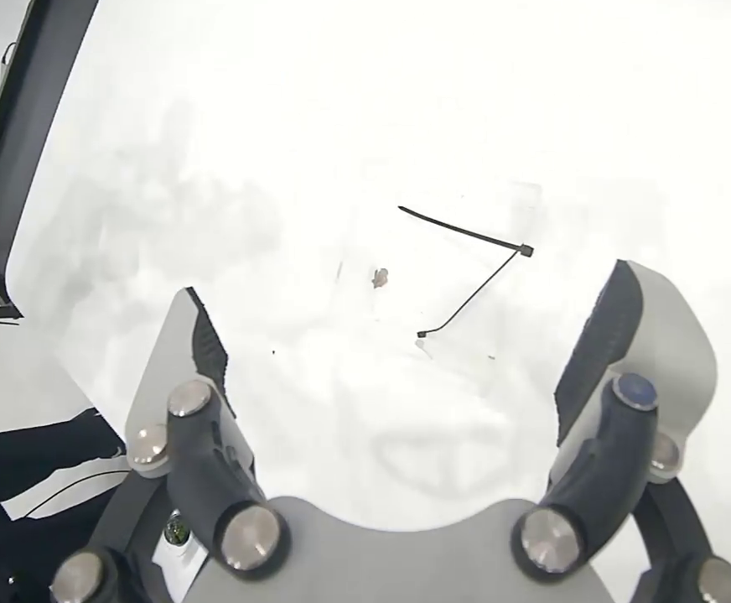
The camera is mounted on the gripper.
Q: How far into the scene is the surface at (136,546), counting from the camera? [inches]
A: 3.2 inches
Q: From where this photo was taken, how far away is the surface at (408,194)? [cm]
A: 24.3 centimeters
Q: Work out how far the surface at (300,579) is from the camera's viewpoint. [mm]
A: 61 millimeters
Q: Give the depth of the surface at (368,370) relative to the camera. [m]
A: 0.261 meters
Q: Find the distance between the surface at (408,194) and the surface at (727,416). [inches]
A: 7.8 inches
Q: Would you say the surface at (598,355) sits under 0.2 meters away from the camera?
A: Yes
